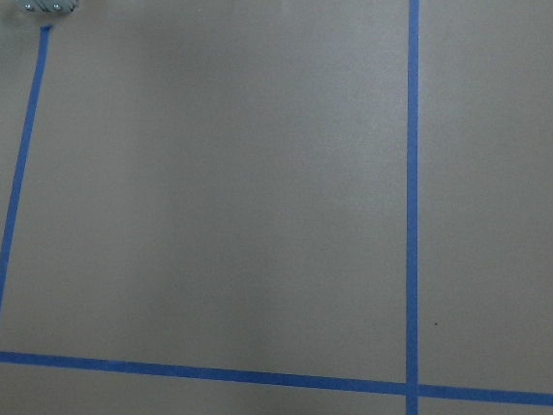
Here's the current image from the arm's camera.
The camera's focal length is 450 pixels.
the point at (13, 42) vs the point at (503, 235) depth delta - 8 centimeters.
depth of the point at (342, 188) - 44 centimeters.
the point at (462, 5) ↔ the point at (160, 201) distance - 37 centimeters.
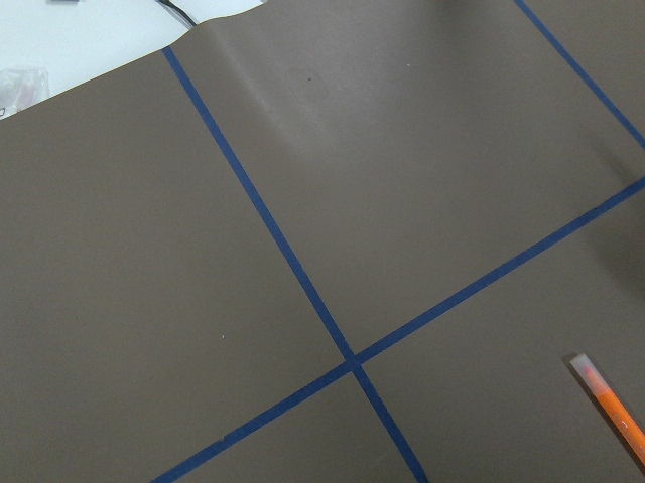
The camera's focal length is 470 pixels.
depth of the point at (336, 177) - 49 centimeters.
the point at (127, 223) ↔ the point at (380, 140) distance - 28 centimeters.
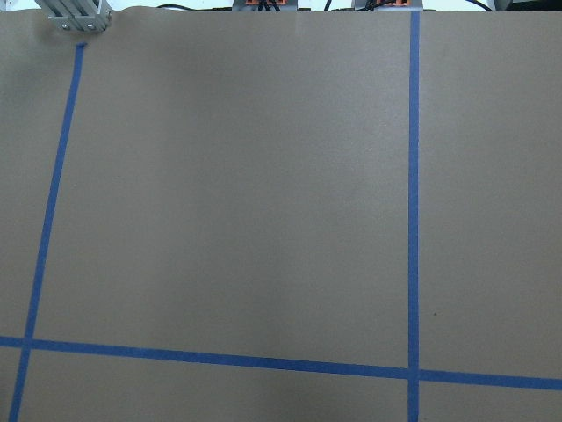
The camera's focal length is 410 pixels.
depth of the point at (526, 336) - 39 centimeters.
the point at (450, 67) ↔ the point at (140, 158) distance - 37 centimeters.
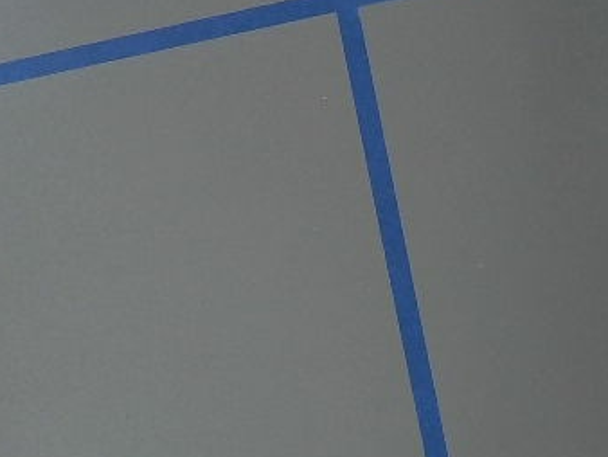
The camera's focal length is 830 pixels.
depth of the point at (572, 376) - 38 centimeters.
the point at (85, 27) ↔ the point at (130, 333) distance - 14 centimeters.
